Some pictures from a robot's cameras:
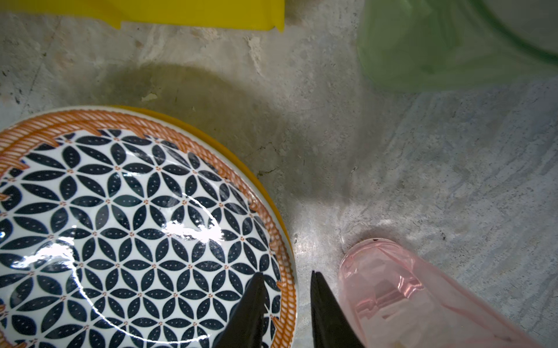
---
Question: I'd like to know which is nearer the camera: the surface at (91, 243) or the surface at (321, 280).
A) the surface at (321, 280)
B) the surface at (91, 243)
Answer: A

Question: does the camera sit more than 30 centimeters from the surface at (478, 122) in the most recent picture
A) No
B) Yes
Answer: A

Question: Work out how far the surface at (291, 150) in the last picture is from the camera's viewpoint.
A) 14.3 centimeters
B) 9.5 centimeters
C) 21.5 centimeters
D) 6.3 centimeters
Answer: A

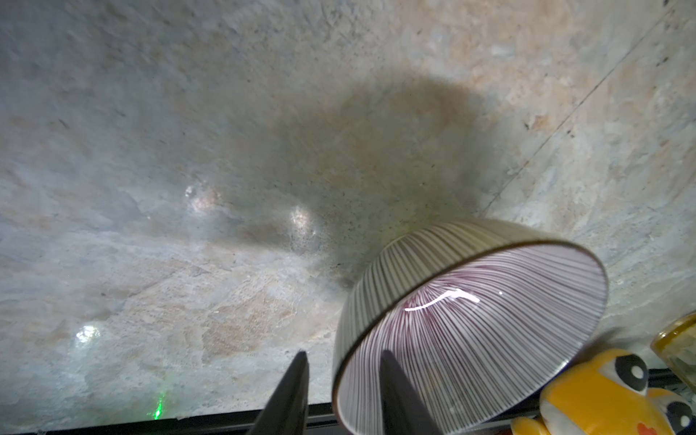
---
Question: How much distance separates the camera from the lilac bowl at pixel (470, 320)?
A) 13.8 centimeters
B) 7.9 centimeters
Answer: A

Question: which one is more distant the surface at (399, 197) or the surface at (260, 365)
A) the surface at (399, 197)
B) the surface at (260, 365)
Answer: B

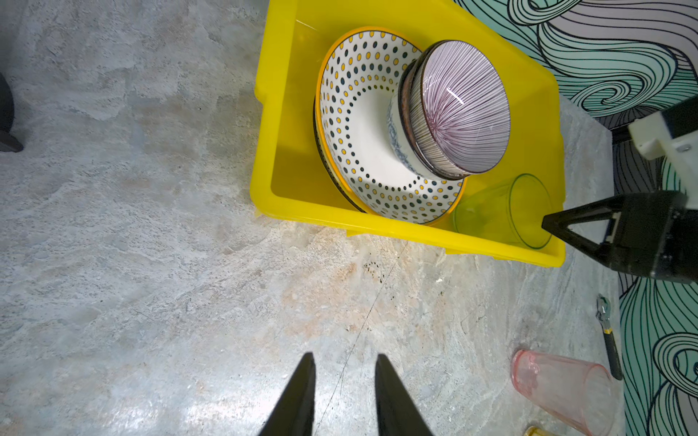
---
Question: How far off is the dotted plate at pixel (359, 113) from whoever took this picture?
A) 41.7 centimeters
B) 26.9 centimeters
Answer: B

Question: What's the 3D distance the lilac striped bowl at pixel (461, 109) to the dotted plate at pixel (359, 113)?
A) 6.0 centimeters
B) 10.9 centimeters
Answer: B

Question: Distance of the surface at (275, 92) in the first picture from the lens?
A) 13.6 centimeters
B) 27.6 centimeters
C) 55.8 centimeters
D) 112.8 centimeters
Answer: A

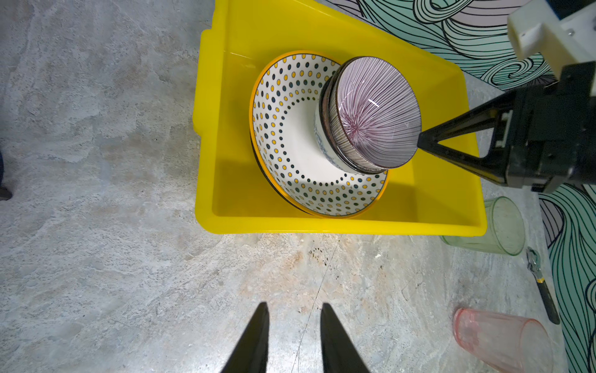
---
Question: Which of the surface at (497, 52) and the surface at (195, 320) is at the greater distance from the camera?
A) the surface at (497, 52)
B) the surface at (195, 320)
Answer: A

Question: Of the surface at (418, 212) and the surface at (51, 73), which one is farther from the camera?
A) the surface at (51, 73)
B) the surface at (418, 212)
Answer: B

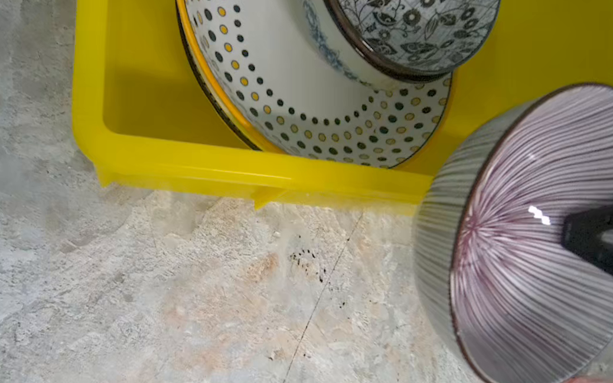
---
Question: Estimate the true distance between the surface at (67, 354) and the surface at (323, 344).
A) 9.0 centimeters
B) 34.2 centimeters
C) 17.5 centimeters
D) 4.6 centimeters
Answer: C

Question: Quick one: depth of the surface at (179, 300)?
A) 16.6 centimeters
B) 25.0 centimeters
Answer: B

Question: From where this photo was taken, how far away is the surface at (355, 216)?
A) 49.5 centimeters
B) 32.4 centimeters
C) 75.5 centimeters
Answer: B

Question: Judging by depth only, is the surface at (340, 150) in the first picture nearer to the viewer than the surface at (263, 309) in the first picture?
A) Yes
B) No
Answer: B

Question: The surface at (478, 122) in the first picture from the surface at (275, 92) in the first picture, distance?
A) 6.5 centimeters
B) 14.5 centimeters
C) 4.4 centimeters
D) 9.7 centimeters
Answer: B

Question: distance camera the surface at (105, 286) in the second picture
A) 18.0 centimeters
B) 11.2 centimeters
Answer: B

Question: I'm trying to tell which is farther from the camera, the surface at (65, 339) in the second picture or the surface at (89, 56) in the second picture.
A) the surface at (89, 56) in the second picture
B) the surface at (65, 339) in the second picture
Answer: B

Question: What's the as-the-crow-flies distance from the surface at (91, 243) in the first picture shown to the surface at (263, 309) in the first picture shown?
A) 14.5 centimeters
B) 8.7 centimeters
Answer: A

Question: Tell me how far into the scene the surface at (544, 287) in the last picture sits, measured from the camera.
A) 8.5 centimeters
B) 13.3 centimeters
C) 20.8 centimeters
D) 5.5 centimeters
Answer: C

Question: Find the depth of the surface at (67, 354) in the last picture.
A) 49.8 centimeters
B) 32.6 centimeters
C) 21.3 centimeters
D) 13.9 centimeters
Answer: C

